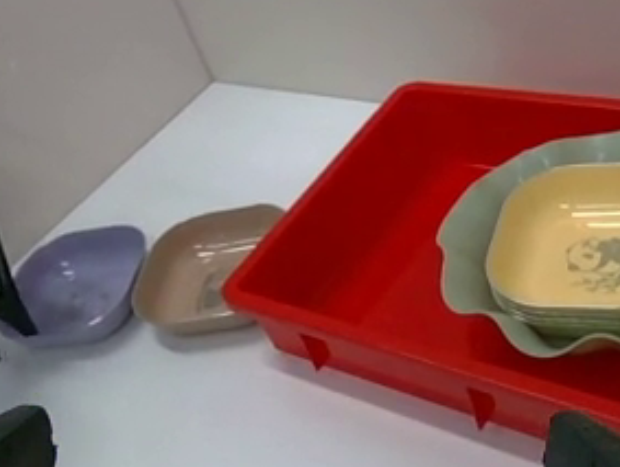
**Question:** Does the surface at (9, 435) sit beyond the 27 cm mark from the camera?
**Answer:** no

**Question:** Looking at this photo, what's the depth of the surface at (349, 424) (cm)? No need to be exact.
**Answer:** ~62 cm

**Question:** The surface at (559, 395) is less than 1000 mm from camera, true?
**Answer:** yes

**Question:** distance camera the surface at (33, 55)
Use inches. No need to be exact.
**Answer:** ~36 in

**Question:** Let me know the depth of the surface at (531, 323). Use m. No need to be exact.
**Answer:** ~0.57 m

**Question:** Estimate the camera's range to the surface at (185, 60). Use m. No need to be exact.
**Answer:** ~1.07 m

